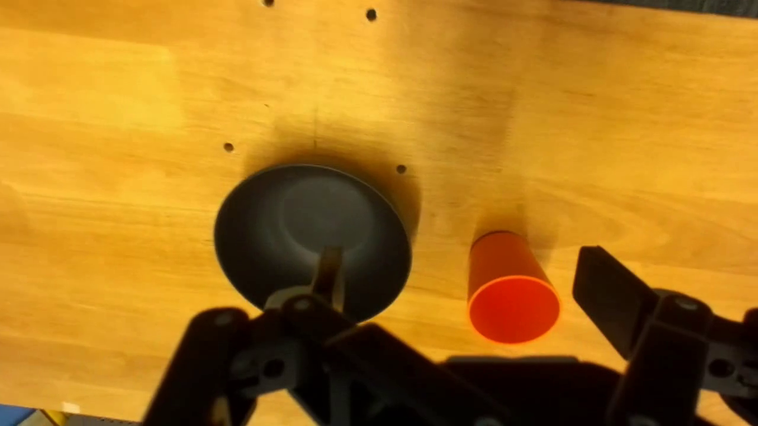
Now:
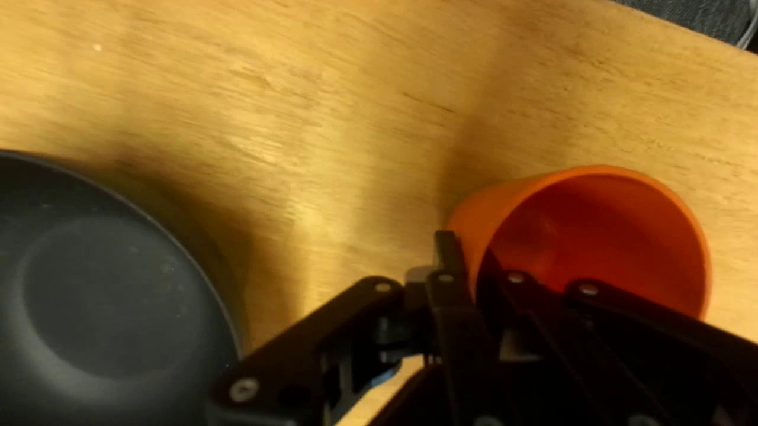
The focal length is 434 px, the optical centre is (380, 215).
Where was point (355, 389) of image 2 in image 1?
on the gripper
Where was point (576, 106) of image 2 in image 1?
[672, 77]
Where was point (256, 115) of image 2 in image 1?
[478, 118]
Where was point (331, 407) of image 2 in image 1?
on the gripper
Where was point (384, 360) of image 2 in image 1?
on the gripper
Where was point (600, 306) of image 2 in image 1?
on the gripper
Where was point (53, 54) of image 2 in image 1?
[369, 107]
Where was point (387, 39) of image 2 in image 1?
[553, 63]
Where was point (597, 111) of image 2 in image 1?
[686, 78]
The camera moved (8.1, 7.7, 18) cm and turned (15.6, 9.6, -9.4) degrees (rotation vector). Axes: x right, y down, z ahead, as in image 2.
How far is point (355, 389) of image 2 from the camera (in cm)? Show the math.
In image 1: it moves with the camera, so can't triangulate
Estimated depth ~ 11.3 cm
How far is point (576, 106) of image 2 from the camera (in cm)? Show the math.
In image 1: (672, 77)
Lens distortion: small
With the camera's turn undone = (672, 77) rotated by (-15.6, -9.6, 9.4) degrees = (576, 243)
Shift in y = 243 - 106 = 137 px
Pixels from centre = 243 - 215 = 28 px
Depth = (focal length * move down - pixels from centre * move ahead) / shift = (434 * 7.7 - 28 * 18) / 137 = (3341.8 - 504) / 137 = 2837.8 / 137 = 20.7 cm
